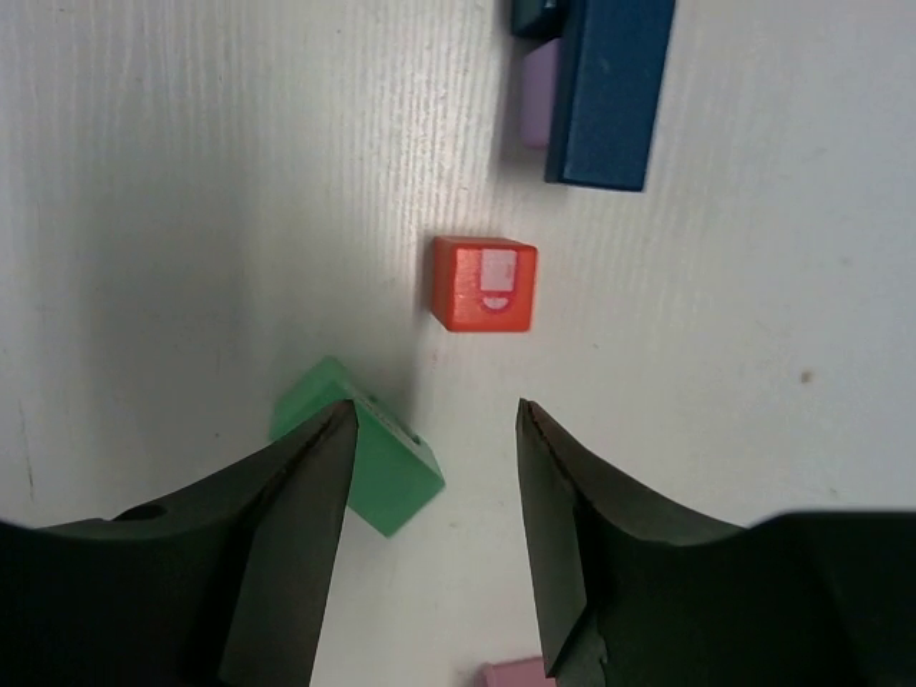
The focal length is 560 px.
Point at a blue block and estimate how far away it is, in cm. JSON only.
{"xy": [616, 39], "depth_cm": 15.6}
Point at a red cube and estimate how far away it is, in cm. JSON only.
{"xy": [484, 278], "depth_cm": 18.4}
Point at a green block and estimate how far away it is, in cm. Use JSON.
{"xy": [395, 471], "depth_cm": 19.5}
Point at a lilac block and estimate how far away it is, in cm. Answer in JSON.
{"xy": [538, 70], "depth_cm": 18.1}
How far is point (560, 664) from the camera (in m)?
0.091
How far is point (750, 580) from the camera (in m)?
0.039
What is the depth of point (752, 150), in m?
0.226
